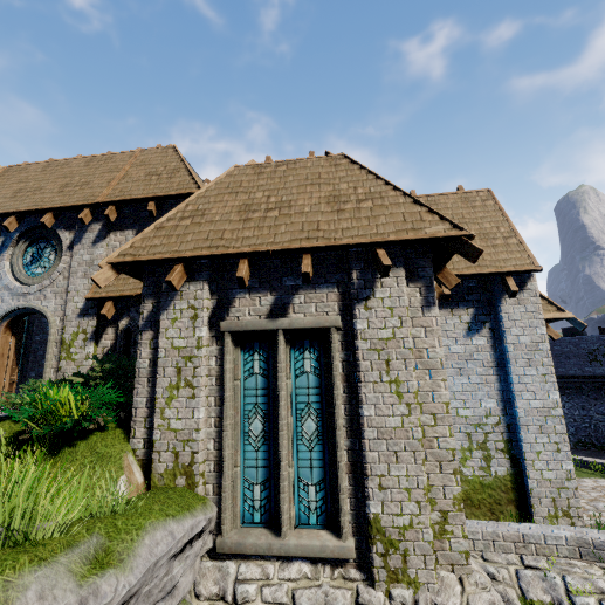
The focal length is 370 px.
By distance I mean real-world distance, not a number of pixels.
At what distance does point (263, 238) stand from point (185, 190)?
5067 mm

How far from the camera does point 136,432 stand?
7307mm

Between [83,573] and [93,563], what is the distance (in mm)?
189

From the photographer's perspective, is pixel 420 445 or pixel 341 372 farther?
pixel 341 372

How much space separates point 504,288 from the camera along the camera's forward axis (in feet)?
30.9

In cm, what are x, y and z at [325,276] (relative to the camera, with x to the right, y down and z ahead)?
(46, -53, 737)

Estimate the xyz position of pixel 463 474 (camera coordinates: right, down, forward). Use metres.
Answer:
(3.78, 3.99, 9.19)

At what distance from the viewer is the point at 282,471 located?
22.1 feet

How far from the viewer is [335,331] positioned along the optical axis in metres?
7.06

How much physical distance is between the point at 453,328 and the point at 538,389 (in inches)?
89.2

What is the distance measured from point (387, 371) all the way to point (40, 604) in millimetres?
5232

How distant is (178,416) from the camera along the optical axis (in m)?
7.05

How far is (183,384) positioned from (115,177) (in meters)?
8.80

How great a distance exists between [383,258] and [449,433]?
3197 millimetres

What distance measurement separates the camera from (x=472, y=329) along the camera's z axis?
9721 mm

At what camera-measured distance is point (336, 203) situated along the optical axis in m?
7.93

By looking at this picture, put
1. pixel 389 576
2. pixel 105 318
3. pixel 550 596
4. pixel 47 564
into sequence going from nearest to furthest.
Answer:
pixel 47 564 → pixel 389 576 → pixel 550 596 → pixel 105 318

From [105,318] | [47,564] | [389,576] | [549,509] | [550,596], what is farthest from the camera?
[105,318]

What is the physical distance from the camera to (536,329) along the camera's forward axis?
9.32m

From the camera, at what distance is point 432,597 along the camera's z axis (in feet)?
19.8

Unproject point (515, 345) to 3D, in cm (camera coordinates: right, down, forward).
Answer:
(516, 101, 931)

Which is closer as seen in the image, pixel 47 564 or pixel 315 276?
pixel 47 564
